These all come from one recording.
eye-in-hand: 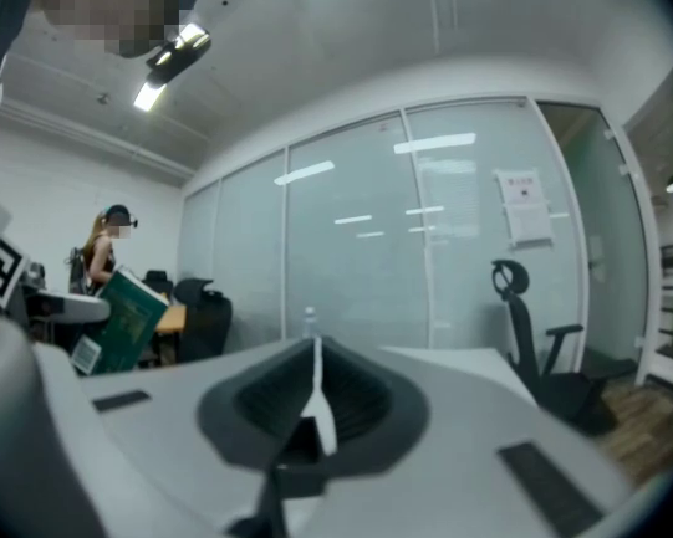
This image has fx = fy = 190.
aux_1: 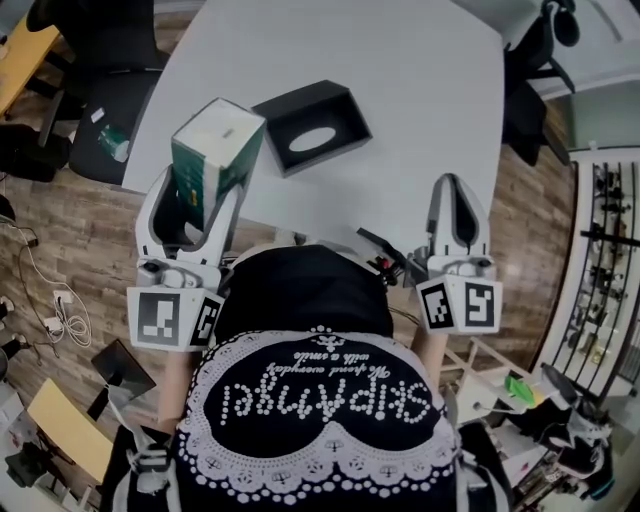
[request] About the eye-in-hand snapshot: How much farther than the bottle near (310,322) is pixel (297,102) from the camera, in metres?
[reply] 0.81
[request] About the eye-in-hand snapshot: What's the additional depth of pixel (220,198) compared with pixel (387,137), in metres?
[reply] 0.74
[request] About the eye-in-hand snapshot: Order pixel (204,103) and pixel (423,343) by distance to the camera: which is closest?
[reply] pixel (423,343)
